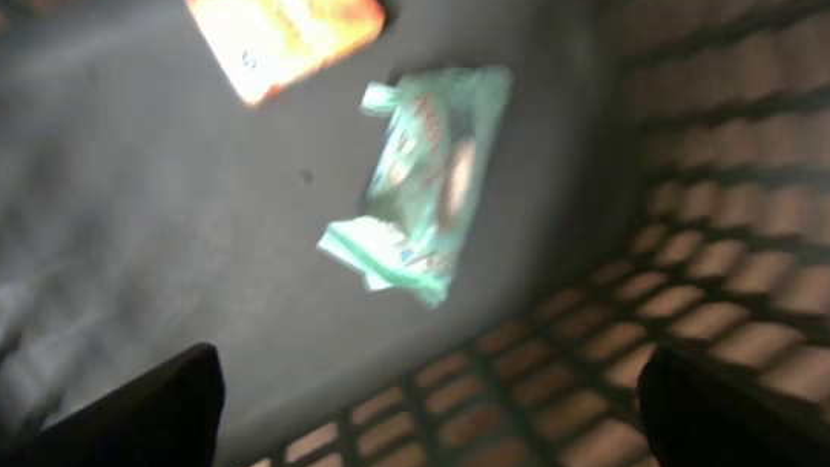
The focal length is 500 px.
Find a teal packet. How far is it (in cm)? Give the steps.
Position in the image: (398, 243)
Endpoints: (377, 289), (445, 70)
Span in the image = √((445 - 377)² + (289 - 70)²) = 229 px
Physical span ≈ 12.5 cm
Depth = focal length · physical span / span in the image = 500 · 12.5 / 229 = 27.3 cm
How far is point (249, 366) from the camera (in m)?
0.261
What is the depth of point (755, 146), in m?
0.220
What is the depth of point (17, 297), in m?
0.237
